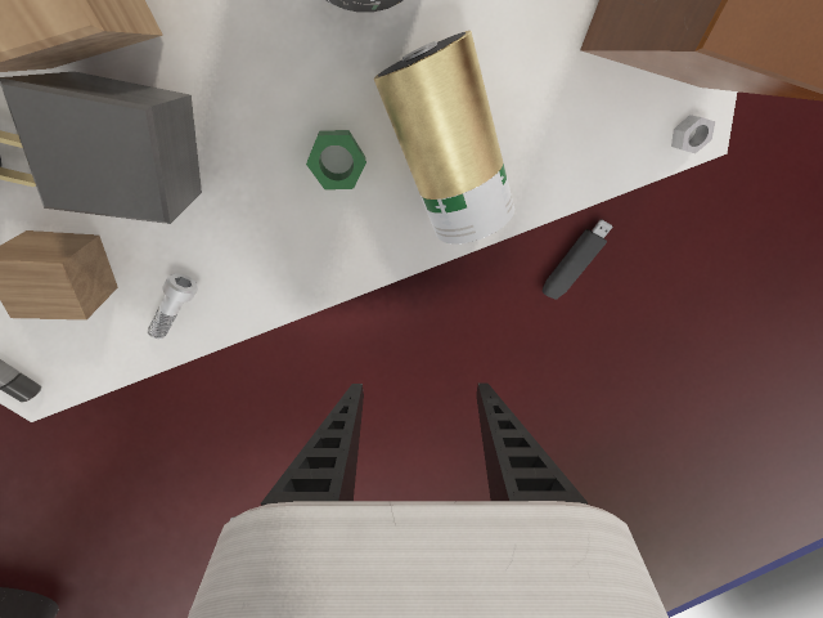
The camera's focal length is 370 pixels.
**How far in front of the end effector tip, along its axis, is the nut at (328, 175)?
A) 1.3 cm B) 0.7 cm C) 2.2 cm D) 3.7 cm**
D

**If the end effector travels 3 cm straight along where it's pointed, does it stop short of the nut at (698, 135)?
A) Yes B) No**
A

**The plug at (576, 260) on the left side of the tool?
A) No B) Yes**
A

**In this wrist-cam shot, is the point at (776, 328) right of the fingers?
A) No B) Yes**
B

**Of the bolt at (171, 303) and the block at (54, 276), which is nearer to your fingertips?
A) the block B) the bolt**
B

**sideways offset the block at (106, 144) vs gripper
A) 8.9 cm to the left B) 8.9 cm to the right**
A

